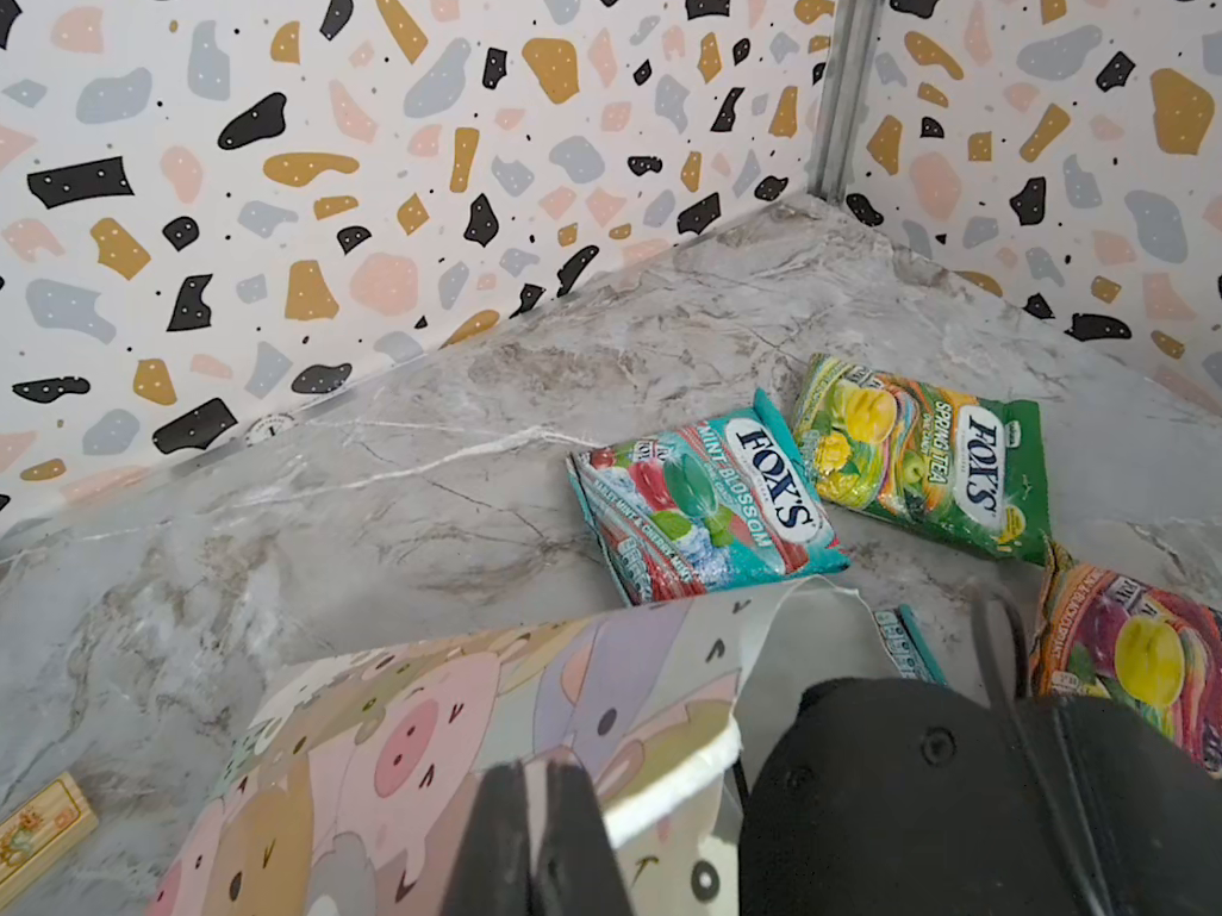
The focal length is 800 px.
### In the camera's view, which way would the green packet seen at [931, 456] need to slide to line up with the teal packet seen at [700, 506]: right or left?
left

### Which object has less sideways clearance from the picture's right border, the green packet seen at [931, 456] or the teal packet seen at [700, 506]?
the green packet

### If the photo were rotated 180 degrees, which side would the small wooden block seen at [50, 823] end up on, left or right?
right

